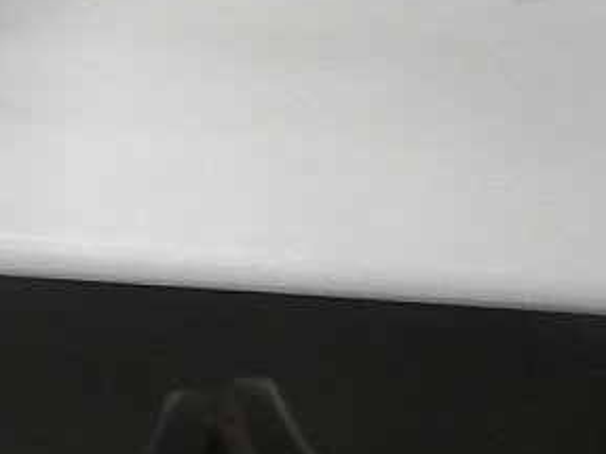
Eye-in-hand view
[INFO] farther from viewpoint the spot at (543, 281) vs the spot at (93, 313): spot at (93, 313)
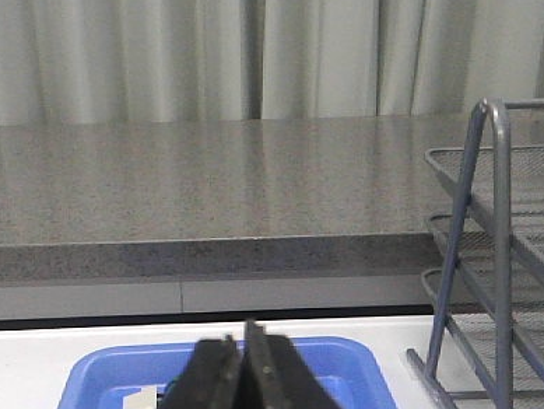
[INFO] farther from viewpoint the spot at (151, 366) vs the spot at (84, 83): spot at (84, 83)
